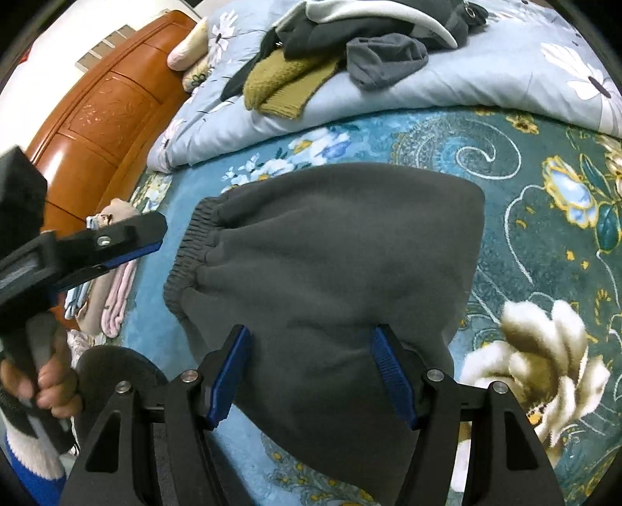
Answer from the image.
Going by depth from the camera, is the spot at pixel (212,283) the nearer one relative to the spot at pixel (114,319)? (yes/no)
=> Yes
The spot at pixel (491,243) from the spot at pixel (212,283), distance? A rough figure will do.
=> Approximately 21cm
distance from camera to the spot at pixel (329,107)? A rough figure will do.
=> Approximately 27cm
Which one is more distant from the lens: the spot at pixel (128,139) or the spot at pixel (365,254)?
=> The spot at pixel (128,139)
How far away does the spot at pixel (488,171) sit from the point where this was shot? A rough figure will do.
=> Approximately 17cm
